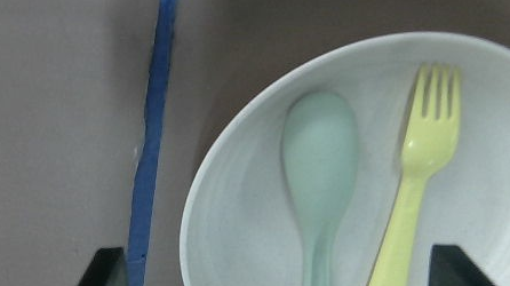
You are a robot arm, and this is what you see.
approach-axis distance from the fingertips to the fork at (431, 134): 93 millimetres
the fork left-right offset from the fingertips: 74 millimetres to the right
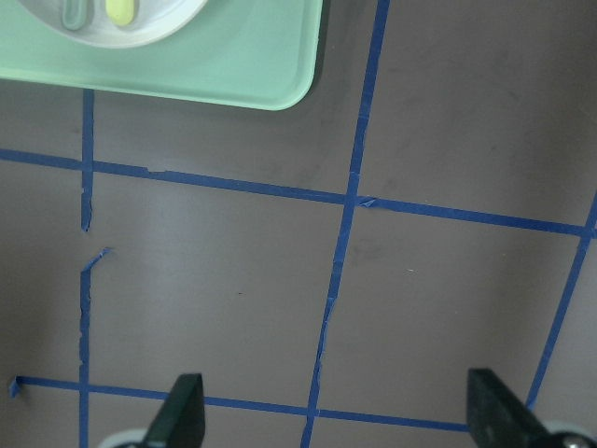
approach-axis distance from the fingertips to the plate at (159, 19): 220 millimetres
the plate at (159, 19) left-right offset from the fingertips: 131 millimetres to the left
